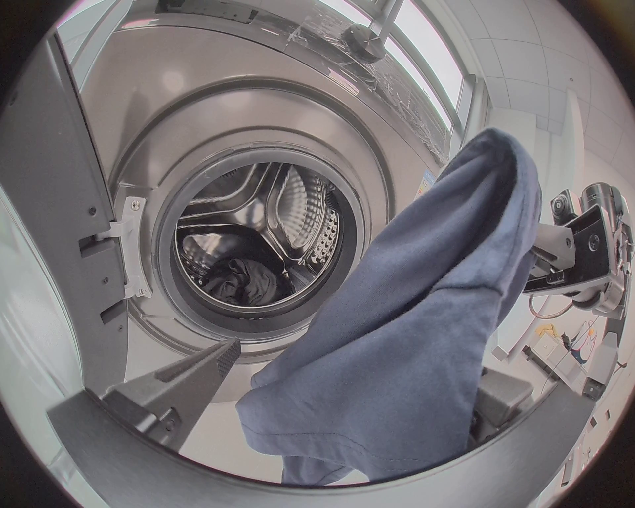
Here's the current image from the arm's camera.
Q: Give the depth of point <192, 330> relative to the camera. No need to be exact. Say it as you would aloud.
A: two hundred twenty-one millimetres
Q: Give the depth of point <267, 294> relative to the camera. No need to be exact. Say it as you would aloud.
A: three hundred eighty-one millimetres
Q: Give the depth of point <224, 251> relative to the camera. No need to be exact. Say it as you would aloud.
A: four hundred sixty-nine millimetres
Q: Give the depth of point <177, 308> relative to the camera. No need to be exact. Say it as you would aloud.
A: one hundred ninety-four millimetres
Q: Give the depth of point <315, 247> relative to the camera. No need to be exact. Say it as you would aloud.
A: six hundred two millimetres
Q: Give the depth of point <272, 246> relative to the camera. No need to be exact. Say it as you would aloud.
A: five hundred forty-two millimetres
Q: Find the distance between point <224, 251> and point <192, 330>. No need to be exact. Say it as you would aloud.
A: two hundred eighty-nine millimetres
